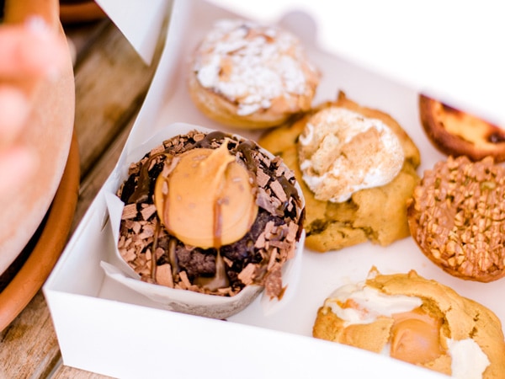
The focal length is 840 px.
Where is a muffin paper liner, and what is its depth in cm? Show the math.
Location: (186, 295)
Opposite edges: (110, 185), (267, 315)
Size in the image = sqrt((267 - 110)^2 + (315 - 185)^2) = 204 px
Real size: about 9.3 cm
Distance from the camera = focal length * real size / size in the image = 840 * 9.3 / 204 = 38.3 cm
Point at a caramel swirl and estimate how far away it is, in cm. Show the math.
Location: (206, 199)
Opposite edges: (178, 157), (240, 237)
Size in the image = sqrt((240 - 178)^2 + (237 - 157)^2) = 101 px
Real size: about 4.3 cm
Distance from the camera = focal length * real size / size in the image = 840 * 4.3 / 101 = 35.8 cm
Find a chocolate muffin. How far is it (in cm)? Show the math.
Location: (215, 243)
Opposite edges: (124, 210), (300, 226)
Size in the image = sqrt((300 - 124)^2 + (226 - 210)^2) = 177 px
Real size: about 7.8 cm
Distance from the camera = focal length * real size / size in the image = 840 * 7.8 / 177 = 37.0 cm
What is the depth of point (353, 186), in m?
0.43
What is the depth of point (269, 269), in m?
0.37
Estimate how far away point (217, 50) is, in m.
0.45
